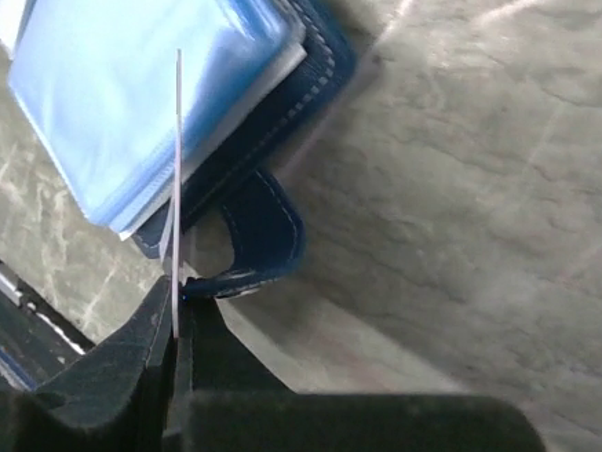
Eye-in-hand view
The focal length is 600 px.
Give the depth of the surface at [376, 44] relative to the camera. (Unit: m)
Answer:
0.119 m
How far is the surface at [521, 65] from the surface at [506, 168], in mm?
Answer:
19 mm
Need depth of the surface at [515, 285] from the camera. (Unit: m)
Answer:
0.124 m
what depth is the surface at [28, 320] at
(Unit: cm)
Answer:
27.4 cm
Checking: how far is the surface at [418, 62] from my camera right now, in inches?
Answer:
4.6 in
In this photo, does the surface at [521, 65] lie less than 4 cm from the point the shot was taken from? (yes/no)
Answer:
No
